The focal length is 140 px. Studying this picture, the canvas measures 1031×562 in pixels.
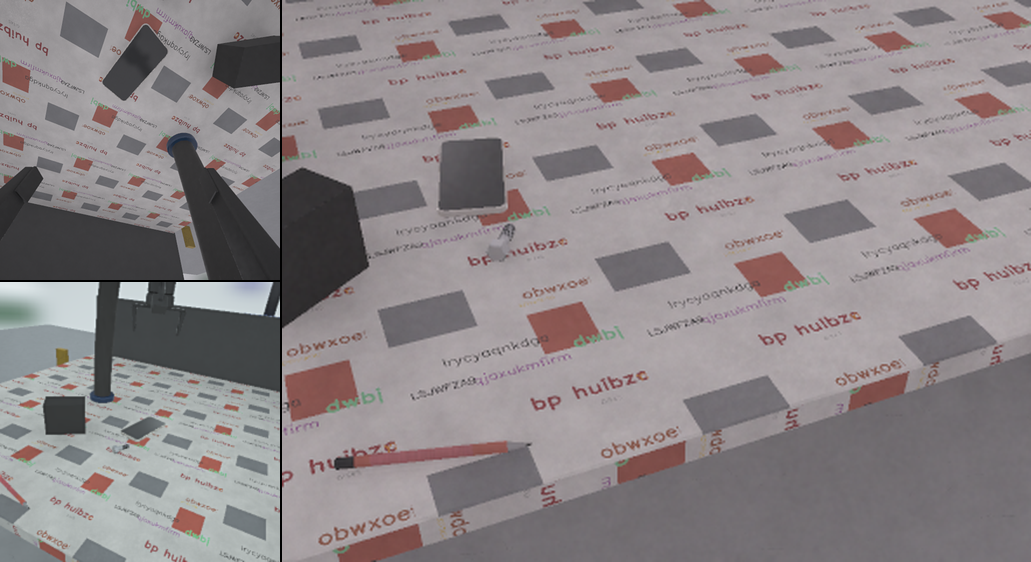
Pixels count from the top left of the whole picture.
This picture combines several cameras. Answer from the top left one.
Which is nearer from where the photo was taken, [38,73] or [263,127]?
[38,73]

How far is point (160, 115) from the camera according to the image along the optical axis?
14.88 inches

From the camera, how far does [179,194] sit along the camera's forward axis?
60.6 cm

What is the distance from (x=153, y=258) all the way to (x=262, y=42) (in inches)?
34.73

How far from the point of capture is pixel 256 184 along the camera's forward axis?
1657mm

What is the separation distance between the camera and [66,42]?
0.911 feet

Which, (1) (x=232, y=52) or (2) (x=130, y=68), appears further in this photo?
(2) (x=130, y=68)

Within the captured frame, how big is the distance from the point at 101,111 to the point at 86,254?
593mm

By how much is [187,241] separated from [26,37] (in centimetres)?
262.8

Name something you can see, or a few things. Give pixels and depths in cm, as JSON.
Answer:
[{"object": "box", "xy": [248, 62], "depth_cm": 22.6}, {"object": "phone", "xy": [135, 63], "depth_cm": 29.5}]

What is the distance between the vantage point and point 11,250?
489 mm

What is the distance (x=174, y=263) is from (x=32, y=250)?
0.65 metres

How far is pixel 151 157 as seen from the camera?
46.9cm

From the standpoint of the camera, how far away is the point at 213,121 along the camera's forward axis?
0.39m

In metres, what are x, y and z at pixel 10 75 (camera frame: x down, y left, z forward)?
(-0.141, 0.284, 0.311)

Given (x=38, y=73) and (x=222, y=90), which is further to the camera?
(x=222, y=90)

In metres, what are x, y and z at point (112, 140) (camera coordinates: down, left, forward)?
(0.002, 0.083, 0.424)

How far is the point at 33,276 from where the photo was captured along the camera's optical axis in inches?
18.61
